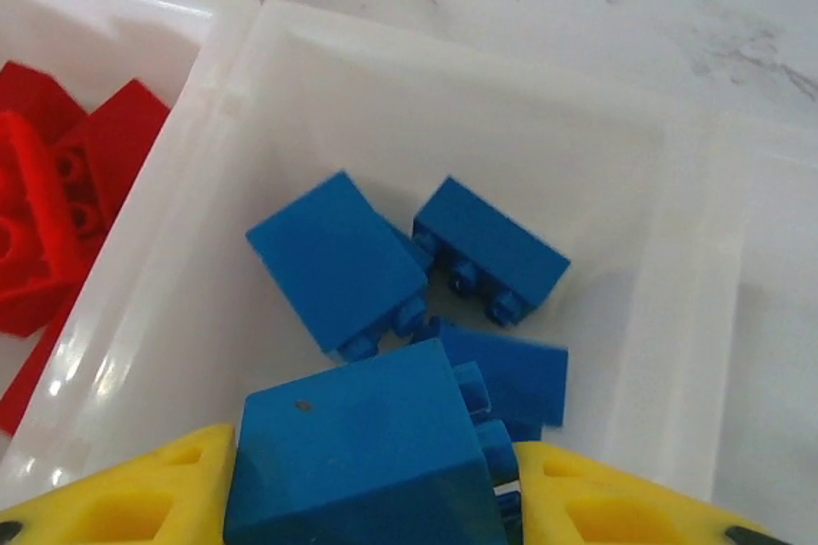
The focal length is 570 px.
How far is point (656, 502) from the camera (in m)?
0.068
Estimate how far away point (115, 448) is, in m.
0.123
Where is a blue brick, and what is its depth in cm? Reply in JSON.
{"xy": [330, 250], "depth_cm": 14.4}
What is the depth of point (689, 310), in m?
0.124
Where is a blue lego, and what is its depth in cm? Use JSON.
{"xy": [362, 491], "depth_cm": 7.6}
